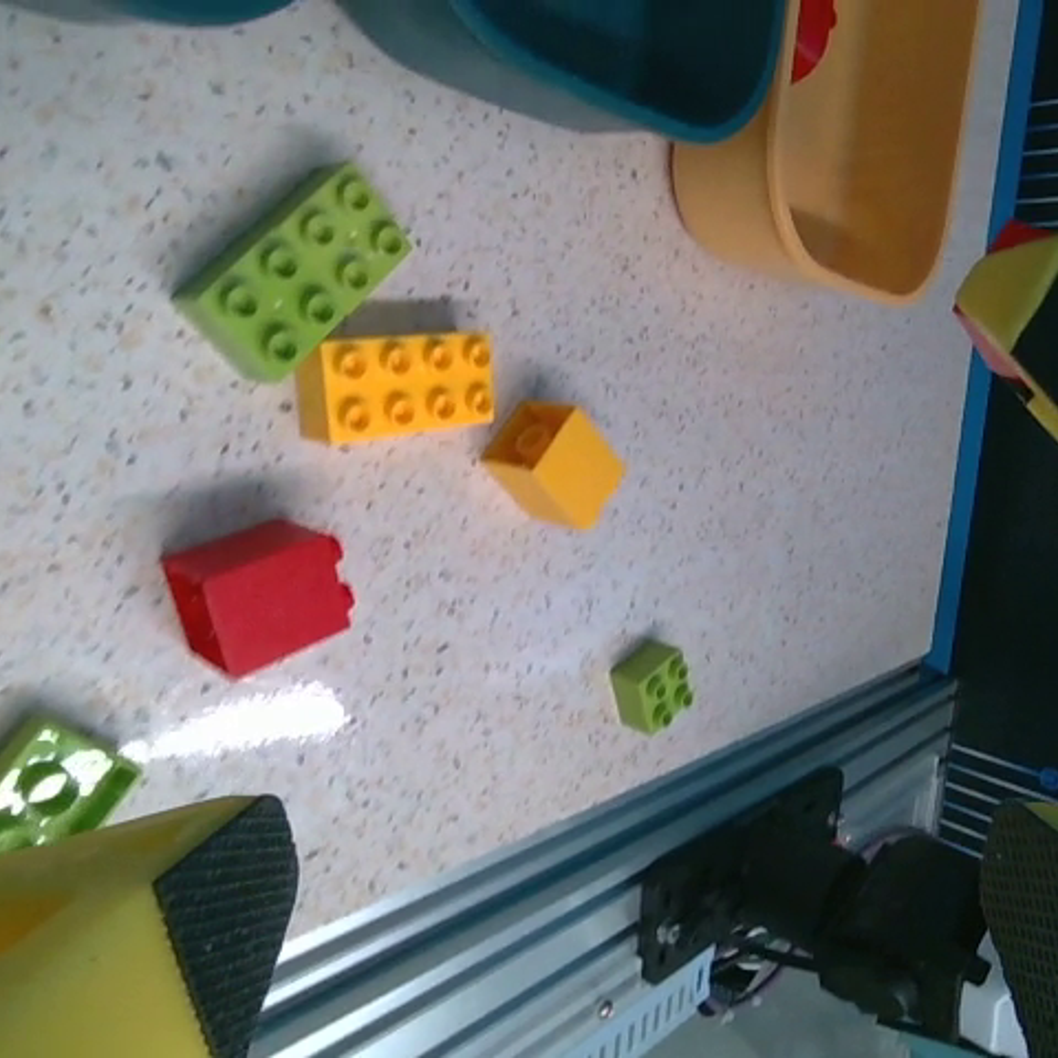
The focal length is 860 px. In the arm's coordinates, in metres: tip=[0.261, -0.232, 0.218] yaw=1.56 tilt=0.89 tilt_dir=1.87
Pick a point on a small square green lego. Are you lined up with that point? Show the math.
Small square green lego: at (653, 693)
Going straight down, the gripper lands at: (49, 537)
Error right in the image ≈ 0.220 m
Error up in the image ≈ -0.111 m
Image right, in the arm's axes = (cos(yaw), sin(yaw)) = (cos(1.56), sin(1.56)) = (0.011, 1.000)
Image up, in the arm's axes = (-sin(yaw), cos(yaw)) = (-1.000, 0.011)
Move = error right × image right + error up × image up = 0.220 × (0.011, 1.000) + (-0.111) × (-1.000, 0.011) = (0.113, 0.219) m
Goal = tip + move = (0.261, -0.232) + (0.113, 0.219) = (0.374, -0.013) m
Distance to move = √(0.113² + 0.219²) = 0.246 m
Lined up (within 0.02 m)? 0.246 ≥ 0.02, so no
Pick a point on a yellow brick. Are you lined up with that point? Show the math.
Yellow brick: at (364, 386)
Going straight down, the gripper lands at: (49, 537)
Error right in the image ≈ 0.085 m
Error up in the image ≈ 0.036 m
Image right, in the arm's axes = (cos(yaw), sin(yaw)) = (cos(1.56), sin(1.56)) = (0.011, 1.000)
Image up, in the arm's axes = (-sin(yaw), cos(yaw)) = (-1.000, 0.011)
Move = error right × image right + error up × image up = 0.085 × (0.011, 1.000) + 0.036 × (-1.000, 0.011) = (-0.035, 0.085) m
Goal = tip + move = (0.261, -0.232) + (-0.035, 0.085) = (0.226, -0.147) m
Distance to move = √((-0.035)² + 0.085²) = 0.092 m
Lined up (within 0.02 m)? 0.092 ≥ 0.02, so no
